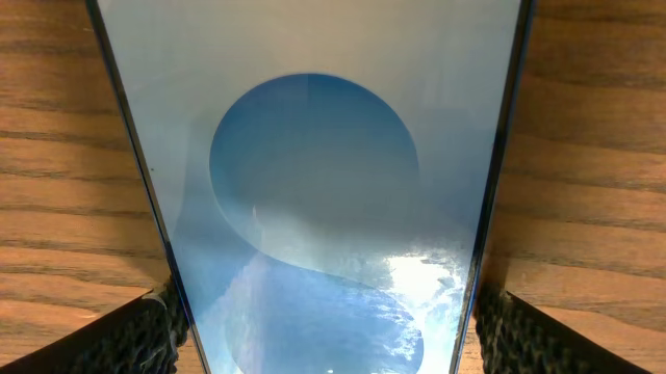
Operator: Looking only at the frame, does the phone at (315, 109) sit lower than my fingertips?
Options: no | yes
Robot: no
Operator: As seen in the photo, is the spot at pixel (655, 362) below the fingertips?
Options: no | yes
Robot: yes
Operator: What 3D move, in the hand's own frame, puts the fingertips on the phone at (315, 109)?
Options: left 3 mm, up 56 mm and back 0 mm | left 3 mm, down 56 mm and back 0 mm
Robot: left 3 mm, up 56 mm and back 0 mm
